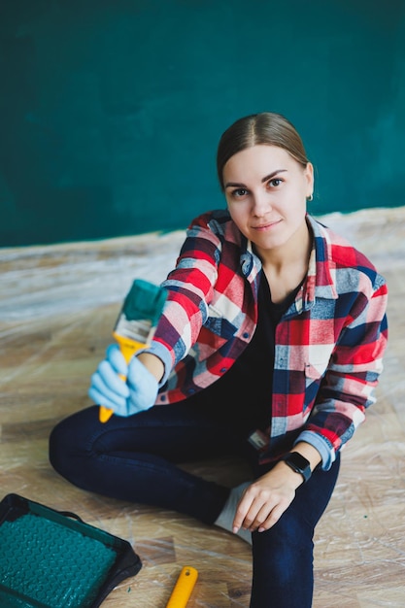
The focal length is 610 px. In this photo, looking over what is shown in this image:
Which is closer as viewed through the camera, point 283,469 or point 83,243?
point 283,469

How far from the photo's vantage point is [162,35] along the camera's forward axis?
174cm

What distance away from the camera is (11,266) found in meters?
2.07

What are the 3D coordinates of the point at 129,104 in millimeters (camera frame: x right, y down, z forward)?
(-221, -605, 1854)

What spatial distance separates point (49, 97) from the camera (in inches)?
71.7

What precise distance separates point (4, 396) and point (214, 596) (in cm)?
78

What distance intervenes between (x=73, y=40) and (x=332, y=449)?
1.32m

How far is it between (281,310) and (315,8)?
1.04m

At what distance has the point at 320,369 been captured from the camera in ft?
3.86

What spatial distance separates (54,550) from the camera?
1.25 meters

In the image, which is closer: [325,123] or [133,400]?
[133,400]

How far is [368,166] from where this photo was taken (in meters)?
2.07

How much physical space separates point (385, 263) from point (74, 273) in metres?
1.04

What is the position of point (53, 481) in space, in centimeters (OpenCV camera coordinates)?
(-35, 42, 144)

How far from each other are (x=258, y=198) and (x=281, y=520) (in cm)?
58

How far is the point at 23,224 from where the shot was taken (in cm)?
206

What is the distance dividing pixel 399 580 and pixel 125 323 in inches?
34.1

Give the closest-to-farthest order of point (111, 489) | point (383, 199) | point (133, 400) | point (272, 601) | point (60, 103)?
point (133, 400) < point (272, 601) < point (111, 489) < point (60, 103) < point (383, 199)

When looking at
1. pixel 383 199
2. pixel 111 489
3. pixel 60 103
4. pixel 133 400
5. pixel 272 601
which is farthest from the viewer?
pixel 383 199

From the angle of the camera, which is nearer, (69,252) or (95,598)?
(95,598)

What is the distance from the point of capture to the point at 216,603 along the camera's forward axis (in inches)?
47.9

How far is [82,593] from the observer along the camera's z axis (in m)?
1.18

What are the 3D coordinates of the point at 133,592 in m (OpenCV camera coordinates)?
(-0.14, 0.58, 1.23)
